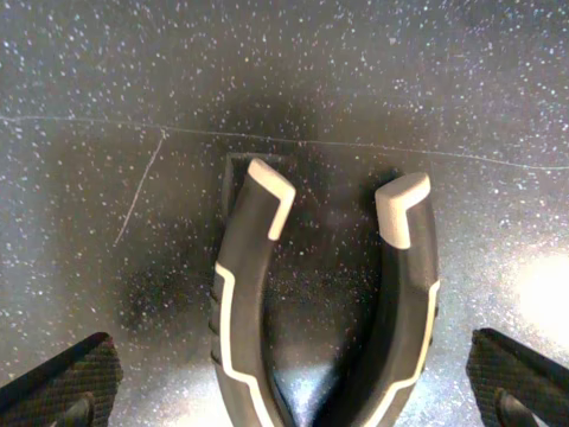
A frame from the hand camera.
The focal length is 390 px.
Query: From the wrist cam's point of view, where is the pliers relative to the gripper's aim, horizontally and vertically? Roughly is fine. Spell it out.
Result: three centimetres right and one centimetre down
